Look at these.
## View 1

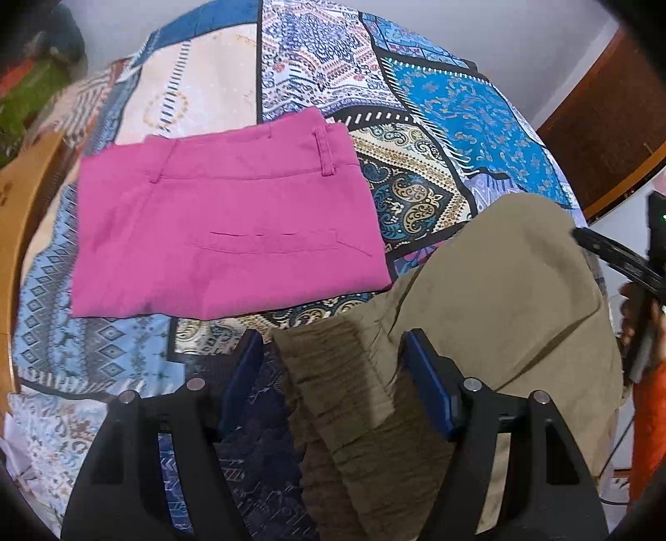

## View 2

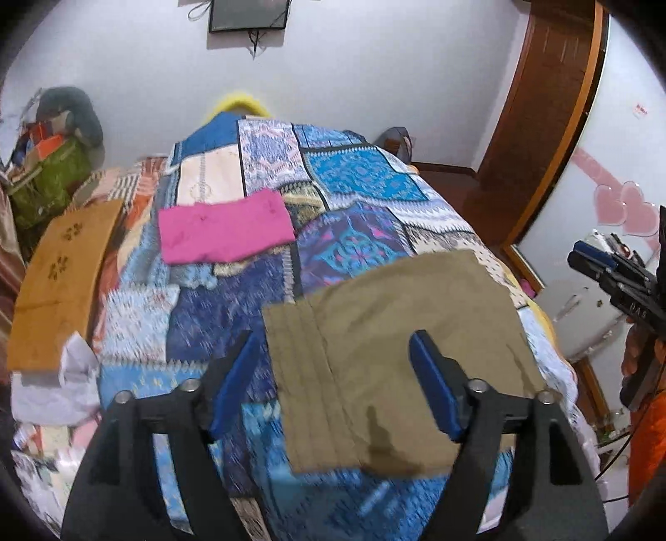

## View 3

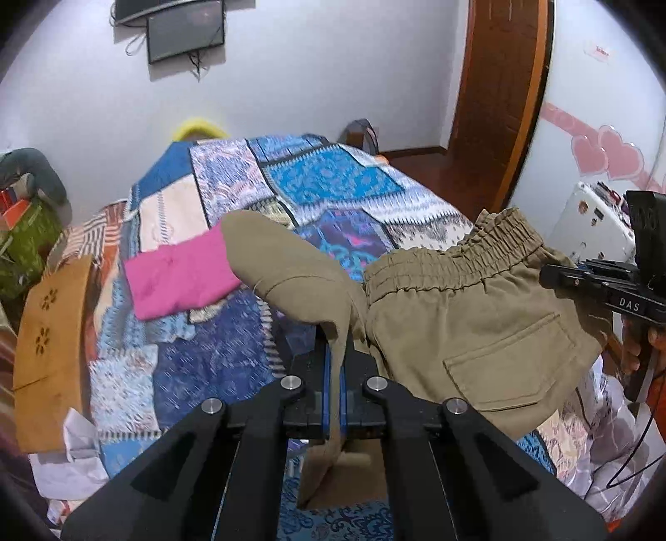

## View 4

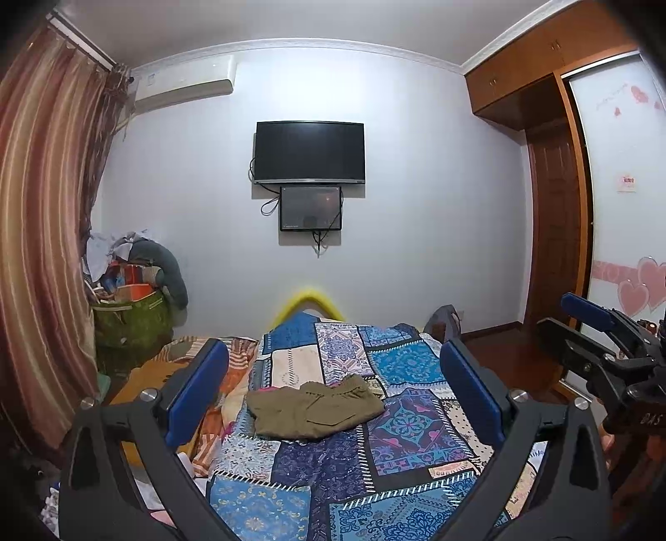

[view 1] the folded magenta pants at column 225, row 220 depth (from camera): 17.1 cm
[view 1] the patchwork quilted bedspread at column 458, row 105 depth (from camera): 25.5 cm
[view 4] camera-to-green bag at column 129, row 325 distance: 110.6 cm
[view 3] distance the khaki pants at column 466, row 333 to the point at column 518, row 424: 7.6 cm
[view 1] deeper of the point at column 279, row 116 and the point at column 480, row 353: the point at column 279, row 116
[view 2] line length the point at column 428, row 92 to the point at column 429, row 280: 178.4 cm
